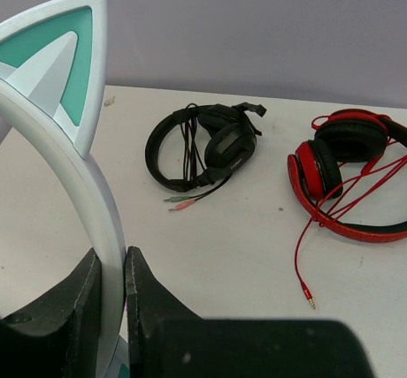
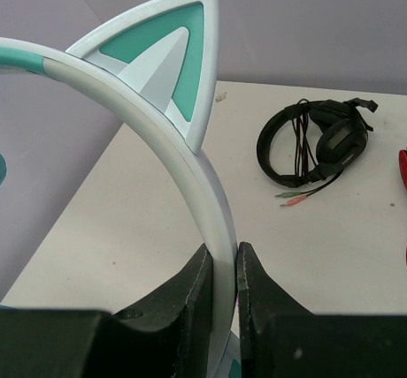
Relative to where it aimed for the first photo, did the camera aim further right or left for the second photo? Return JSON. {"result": "left"}
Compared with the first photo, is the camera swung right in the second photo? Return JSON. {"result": "no"}
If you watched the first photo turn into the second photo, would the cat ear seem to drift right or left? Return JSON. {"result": "right"}
